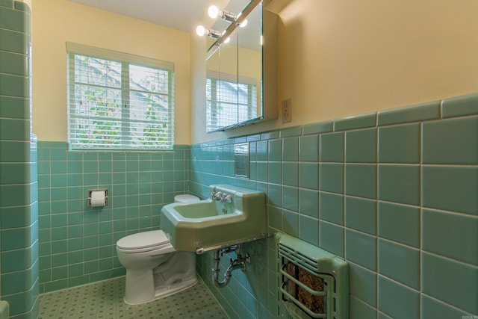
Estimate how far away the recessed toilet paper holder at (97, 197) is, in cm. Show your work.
Edges: (87, 197), (107, 197)
Physical span ≈ 18.5 cm
Span in pixels = 107 - 87 = 20 px
Focal length ≈ 220 px
Distance = focal length * physical span / span in pixels = 220 * 18.5 / 20 = 203.5 cm
